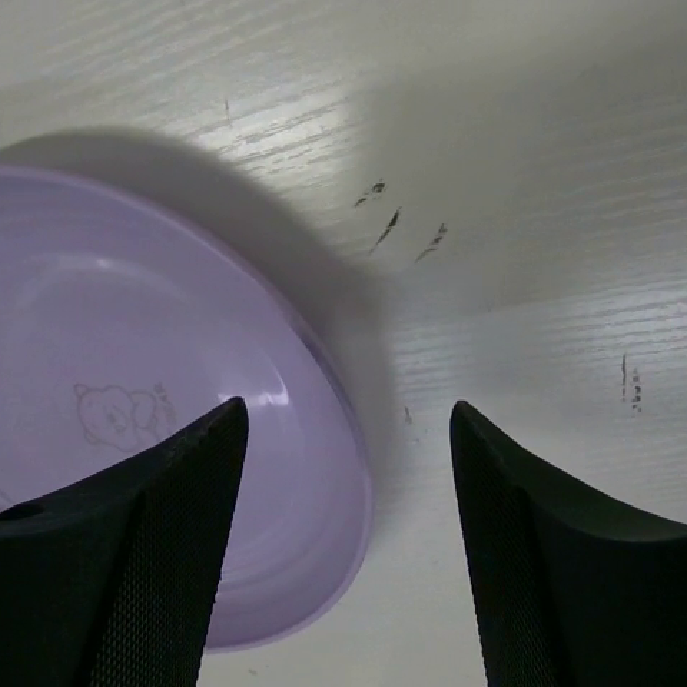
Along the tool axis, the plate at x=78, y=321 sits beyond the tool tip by 1.9 inches.
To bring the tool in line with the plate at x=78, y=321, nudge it left.
